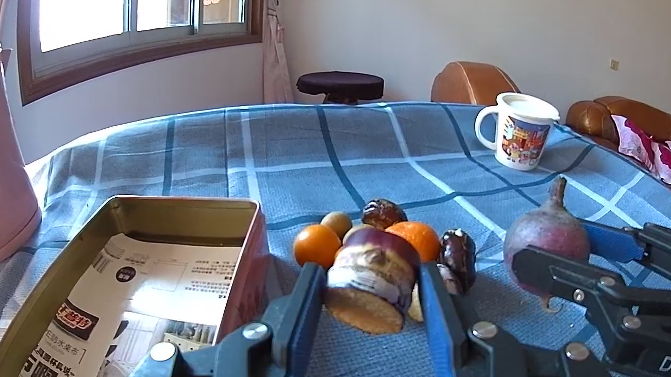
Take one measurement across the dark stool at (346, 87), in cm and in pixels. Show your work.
Real size ~ 58.6 cm
Edge pixels: (296, 84), (383, 90)
Size in the image = sqrt((383 - 296)**2 + (90 - 84)**2) = 87 px
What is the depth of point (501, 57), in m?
2.185
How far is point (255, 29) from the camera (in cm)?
199.6
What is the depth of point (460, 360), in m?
0.070
